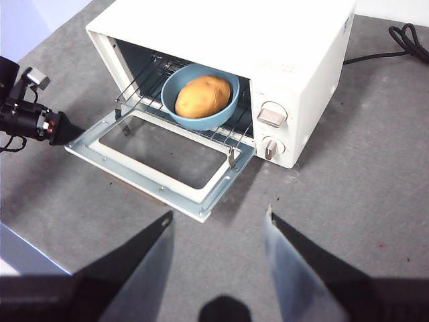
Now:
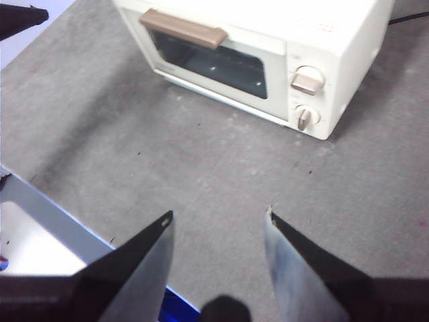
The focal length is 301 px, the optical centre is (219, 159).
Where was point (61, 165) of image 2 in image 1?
[29, 196]
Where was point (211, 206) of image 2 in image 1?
[183, 234]
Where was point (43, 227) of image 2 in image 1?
[8, 261]
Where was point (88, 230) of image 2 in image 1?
[56, 263]
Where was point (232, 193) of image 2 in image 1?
[205, 221]
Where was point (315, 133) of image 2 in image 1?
[281, 162]
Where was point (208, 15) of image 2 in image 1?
[179, 54]
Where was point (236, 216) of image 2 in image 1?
[208, 244]
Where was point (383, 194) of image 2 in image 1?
[346, 219]
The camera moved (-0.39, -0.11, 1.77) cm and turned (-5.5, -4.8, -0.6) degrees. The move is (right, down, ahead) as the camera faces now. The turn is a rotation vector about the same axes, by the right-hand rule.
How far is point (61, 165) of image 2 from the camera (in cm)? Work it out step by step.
In image 1: (29, 196)
Lens distortion: small
Corrected for the turn = (29, 196) rotated by (5.5, 4.8, 0.6) degrees = (63, 164)
Disparity in x = 63 − 61 = 2 px, too small to triangulate
Estimated depth ≈ 57.5 cm
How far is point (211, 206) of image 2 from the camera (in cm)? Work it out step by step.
In image 1: (183, 234)
Lens distortion: small
Corrected for the turn = (183, 234) rotated by (5.5, 4.8, 0.6) degrees = (208, 203)
Disparity in x = 208 − 211 = -3 px, too small to triangulate
Estimated depth ≈ 47.6 cm
